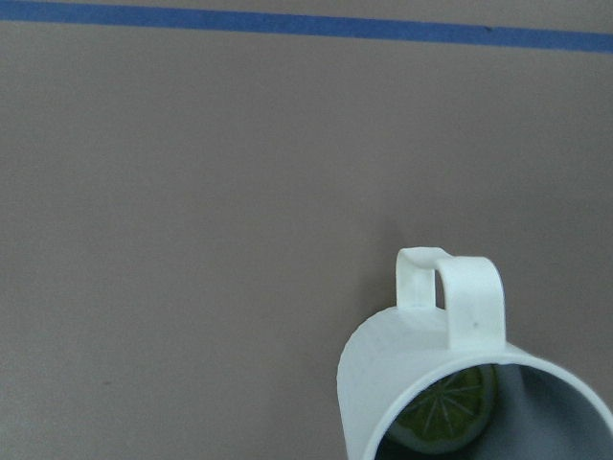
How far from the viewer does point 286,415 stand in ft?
0.733

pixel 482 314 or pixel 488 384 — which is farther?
pixel 488 384

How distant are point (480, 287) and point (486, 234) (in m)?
0.084

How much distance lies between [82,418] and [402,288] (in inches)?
6.73

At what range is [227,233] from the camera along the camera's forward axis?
0.726ft

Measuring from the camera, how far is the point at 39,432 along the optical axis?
0.726 ft

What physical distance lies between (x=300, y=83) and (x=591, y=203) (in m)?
0.158

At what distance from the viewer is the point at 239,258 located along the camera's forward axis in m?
0.222

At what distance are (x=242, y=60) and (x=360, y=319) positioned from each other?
141mm

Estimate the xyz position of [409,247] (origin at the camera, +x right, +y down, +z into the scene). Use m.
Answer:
(0.051, 0.008, 0.223)

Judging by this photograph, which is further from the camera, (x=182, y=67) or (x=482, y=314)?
(x=182, y=67)

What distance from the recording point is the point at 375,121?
22.2cm

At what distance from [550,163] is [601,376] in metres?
0.111

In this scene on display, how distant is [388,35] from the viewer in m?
0.221

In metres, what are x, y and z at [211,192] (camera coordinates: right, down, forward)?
(-0.047, -0.020, 0.221)

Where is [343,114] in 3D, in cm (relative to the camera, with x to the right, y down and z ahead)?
(1.8, -5.9, 22.1)

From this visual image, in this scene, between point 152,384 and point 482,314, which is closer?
point 482,314

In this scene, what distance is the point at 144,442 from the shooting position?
0.730ft

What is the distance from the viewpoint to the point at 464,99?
0.222m

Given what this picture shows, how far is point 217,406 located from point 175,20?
19.2cm

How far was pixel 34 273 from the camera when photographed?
0.220 metres
